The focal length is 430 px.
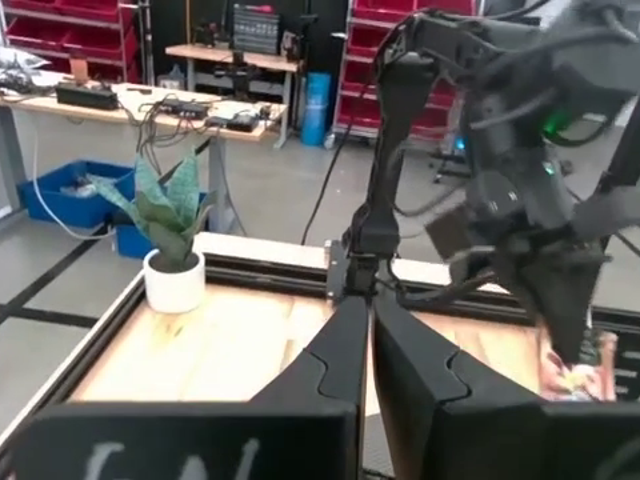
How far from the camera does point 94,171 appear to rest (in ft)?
9.831

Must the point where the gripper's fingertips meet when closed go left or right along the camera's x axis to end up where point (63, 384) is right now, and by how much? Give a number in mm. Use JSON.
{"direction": "left", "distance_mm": 332}

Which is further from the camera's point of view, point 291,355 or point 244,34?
point 244,34

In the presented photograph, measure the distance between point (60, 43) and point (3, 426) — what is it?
433.0 centimetres

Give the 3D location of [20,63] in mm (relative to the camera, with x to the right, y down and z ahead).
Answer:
(-1615, -954, 2354)

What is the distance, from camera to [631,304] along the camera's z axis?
8.009ft

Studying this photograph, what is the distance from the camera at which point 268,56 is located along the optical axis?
456.0 centimetres

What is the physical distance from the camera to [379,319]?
3.57 inches

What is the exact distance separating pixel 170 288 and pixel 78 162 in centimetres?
269.4

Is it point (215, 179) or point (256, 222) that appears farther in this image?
point (256, 222)

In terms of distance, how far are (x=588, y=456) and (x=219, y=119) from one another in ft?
7.031

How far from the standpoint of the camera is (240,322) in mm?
703

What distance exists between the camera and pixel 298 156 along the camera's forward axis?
14.365 feet

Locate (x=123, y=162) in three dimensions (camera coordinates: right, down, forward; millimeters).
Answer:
(-1472, -584, 3263)

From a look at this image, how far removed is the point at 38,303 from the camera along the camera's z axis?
1.979 m

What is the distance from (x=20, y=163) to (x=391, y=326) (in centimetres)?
317.6

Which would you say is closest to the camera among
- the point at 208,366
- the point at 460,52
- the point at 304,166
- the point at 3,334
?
the point at 460,52

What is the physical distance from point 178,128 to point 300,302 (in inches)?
58.41

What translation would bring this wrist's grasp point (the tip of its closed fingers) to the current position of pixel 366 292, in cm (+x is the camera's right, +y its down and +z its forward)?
(7.0, 7.4, 65.7)

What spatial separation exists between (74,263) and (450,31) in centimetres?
237.0

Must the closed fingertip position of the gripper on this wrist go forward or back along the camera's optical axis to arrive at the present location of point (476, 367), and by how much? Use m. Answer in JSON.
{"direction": "back", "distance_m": 0.042}

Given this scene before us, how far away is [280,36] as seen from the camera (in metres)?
4.524

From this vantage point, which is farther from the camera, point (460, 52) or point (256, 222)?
point (256, 222)

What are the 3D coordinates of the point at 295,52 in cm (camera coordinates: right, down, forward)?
(-24.7, -189.6, 437.9)

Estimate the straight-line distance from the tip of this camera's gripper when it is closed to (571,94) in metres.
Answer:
0.242

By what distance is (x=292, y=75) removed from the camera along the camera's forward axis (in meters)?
4.385

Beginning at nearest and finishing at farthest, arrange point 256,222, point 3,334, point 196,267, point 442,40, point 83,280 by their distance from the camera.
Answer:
point 442,40, point 196,267, point 3,334, point 83,280, point 256,222
